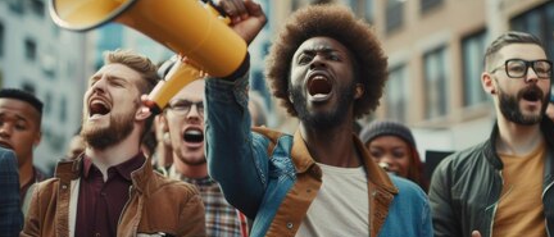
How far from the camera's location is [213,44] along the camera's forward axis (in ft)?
8.31

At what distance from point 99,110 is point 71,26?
4.93 feet

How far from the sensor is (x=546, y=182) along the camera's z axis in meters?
4.11

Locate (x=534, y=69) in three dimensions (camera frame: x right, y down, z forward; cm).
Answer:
(152, -29, 444)

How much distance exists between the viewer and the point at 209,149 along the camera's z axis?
3025 mm

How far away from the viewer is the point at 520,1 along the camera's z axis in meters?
16.4

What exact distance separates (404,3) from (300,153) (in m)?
19.5

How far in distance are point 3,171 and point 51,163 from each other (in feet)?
123

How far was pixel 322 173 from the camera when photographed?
138 inches

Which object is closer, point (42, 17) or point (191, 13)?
point (191, 13)

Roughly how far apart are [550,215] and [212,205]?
2000 millimetres

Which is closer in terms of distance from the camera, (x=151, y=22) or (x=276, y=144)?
(x=151, y=22)

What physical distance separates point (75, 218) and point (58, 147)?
39.4 metres

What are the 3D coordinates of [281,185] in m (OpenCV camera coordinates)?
(0.02, 0.29, 3.36)

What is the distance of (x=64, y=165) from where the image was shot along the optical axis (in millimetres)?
3801

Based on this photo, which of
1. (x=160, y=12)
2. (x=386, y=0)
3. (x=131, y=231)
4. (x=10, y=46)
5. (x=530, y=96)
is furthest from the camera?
(x=10, y=46)

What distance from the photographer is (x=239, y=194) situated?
3.21 meters

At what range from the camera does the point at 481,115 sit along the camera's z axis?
18.2 m

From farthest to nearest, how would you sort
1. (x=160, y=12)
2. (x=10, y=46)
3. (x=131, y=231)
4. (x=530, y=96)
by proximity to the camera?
(x=10, y=46) > (x=530, y=96) > (x=131, y=231) > (x=160, y=12)

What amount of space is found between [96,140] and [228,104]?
1164 mm

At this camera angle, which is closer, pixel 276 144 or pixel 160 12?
pixel 160 12

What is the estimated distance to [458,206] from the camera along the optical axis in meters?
4.31

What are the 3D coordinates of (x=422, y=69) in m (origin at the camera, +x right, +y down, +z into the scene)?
(4.09, -1.37, 21.27)
